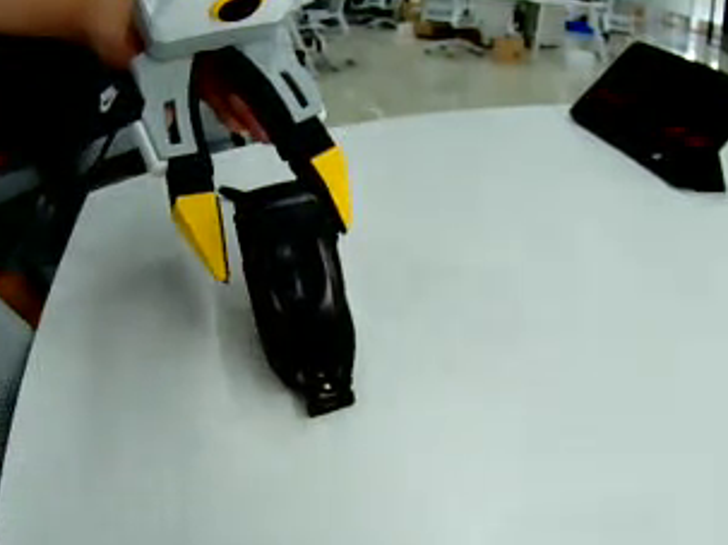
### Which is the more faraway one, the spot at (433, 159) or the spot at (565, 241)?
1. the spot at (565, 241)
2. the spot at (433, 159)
2

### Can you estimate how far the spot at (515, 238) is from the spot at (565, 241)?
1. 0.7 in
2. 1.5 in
2

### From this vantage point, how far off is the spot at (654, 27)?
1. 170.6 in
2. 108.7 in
1

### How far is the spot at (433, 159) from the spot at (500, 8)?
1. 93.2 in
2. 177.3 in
2

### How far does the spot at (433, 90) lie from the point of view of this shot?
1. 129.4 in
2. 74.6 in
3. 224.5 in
1

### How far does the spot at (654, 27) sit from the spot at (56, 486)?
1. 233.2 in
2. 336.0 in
1

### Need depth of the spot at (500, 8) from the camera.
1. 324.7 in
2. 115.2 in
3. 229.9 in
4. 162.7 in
4

